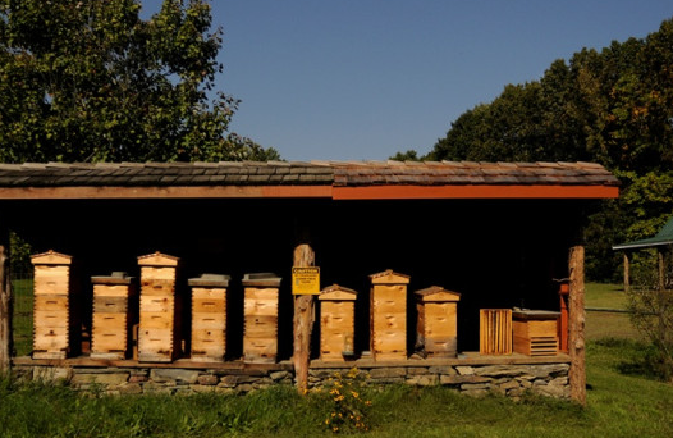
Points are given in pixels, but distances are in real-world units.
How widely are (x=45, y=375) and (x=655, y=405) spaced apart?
9.41 m

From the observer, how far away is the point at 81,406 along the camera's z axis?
8335mm

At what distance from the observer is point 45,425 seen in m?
7.64

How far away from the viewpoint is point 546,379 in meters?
9.11

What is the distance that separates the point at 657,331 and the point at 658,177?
34.8 metres

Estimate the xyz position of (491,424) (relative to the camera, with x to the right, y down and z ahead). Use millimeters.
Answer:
(2072, 2742, 8096)

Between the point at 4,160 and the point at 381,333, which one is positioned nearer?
the point at 381,333

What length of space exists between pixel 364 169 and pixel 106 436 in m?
4.72

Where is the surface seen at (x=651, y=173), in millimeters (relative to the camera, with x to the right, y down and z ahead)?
(23125, -3358, 43964)

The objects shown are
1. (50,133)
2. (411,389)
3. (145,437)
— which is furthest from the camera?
(50,133)

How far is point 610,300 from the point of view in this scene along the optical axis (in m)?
31.7

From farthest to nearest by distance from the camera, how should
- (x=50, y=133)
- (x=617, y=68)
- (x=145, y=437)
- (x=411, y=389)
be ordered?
1. (x=617, y=68)
2. (x=50, y=133)
3. (x=411, y=389)
4. (x=145, y=437)

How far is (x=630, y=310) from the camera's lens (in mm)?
14015

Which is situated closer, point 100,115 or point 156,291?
point 156,291

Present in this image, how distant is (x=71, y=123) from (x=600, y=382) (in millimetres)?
15831

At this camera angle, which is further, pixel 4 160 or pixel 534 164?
pixel 4 160

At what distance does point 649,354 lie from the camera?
50.7 ft

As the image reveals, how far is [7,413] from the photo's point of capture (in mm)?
8072

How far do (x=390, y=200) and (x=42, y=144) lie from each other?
1375 centimetres

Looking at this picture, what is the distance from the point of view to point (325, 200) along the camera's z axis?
926 centimetres

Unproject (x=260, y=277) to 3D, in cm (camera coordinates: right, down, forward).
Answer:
(-109, 85, 925)

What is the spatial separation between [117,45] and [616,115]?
3904cm

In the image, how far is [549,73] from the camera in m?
57.9
